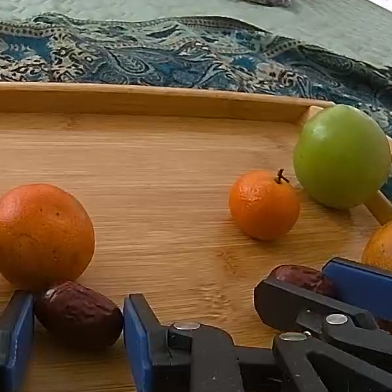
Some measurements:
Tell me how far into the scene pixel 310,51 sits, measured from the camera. 0.489 m
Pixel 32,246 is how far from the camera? 0.156 m
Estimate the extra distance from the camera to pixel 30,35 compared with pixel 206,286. 0.183 m
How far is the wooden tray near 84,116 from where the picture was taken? 0.287 m
